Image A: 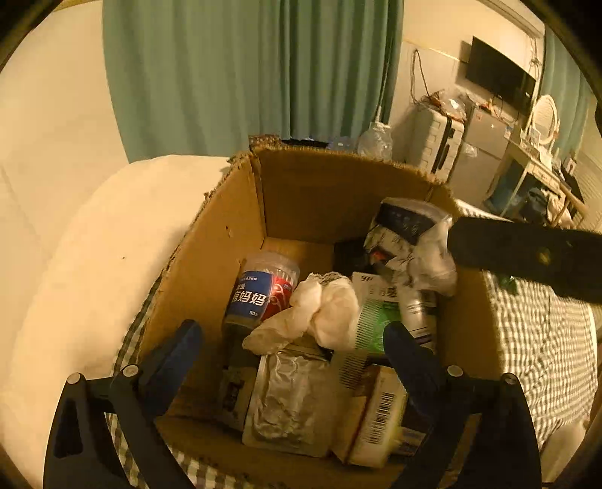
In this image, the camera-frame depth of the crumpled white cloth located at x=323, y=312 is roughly 16.8 centimeters.
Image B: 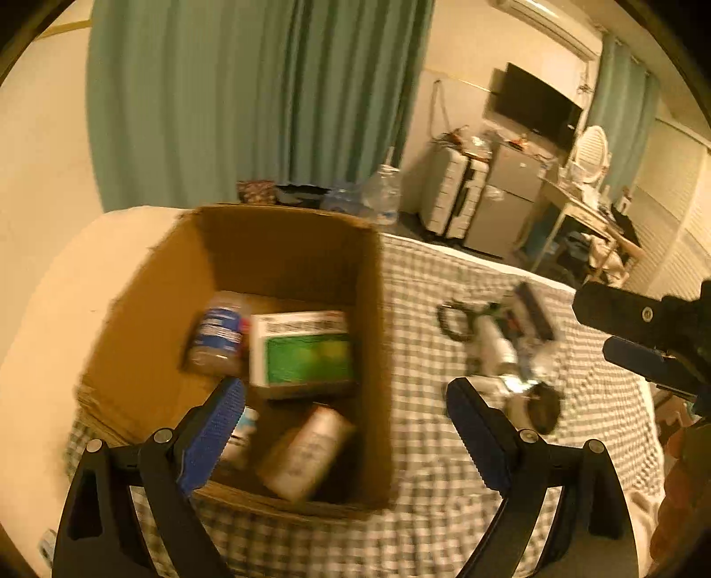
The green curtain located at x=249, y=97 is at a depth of 114.0 centimeters.
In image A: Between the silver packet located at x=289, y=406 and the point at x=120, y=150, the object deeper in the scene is the point at x=120, y=150.
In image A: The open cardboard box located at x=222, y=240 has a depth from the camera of 19.5 centimeters.
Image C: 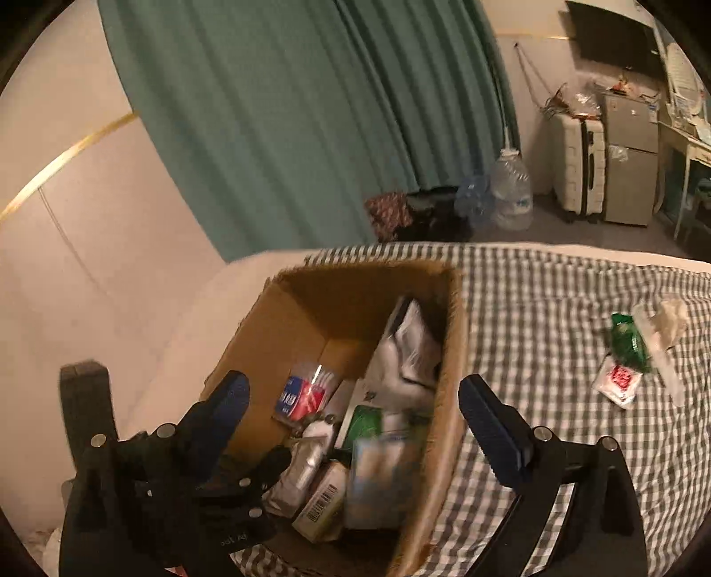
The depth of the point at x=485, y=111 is 135.5 centimeters.
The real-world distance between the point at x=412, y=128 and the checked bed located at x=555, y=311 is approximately 181.7 centimeters.
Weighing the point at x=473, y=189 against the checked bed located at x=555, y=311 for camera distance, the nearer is the checked bed located at x=555, y=311.
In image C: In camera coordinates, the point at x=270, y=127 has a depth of 84.9 centimeters.
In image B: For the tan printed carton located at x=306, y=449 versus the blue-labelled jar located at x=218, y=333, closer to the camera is the tan printed carton.
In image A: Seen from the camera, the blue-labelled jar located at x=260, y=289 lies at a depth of 21.4 centimeters.
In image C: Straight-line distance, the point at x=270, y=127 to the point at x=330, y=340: 87.2 centimeters.
